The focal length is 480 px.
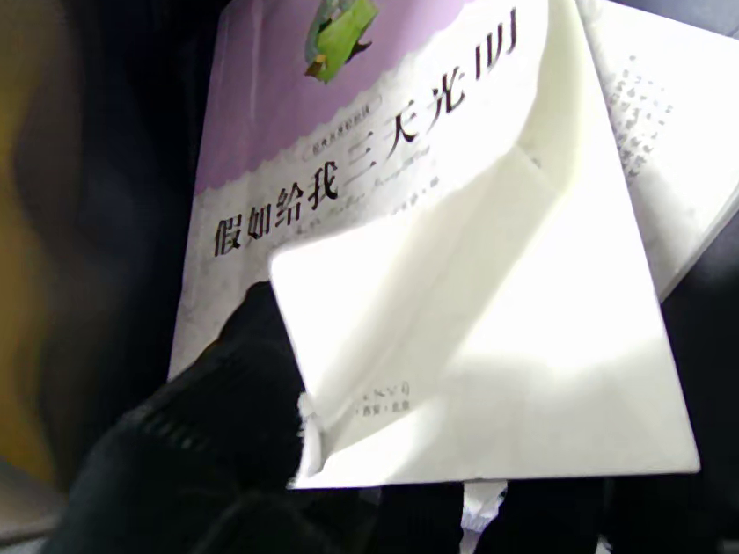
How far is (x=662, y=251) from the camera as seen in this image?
0.12m

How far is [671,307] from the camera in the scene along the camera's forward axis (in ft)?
0.40

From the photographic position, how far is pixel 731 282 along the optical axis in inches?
4.46

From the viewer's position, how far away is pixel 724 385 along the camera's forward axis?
112 millimetres
